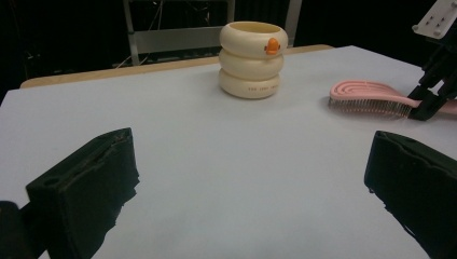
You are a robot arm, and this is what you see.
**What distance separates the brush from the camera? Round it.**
34cm

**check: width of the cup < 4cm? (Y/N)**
N

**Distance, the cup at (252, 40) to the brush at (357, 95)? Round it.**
17cm

